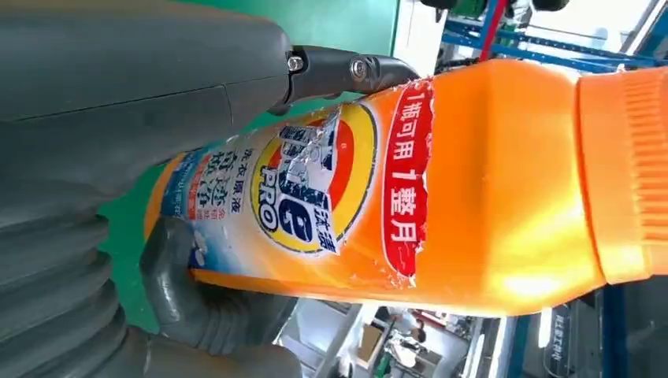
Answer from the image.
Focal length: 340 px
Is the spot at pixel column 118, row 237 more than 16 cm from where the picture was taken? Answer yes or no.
yes

